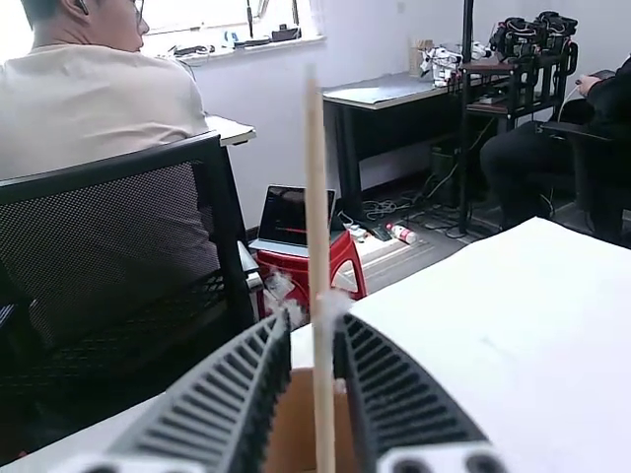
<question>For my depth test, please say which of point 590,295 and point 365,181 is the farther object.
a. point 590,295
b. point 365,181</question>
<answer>b</answer>
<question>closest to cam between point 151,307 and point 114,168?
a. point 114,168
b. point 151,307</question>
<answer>a</answer>
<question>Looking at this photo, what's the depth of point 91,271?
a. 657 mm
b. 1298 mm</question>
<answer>a</answer>
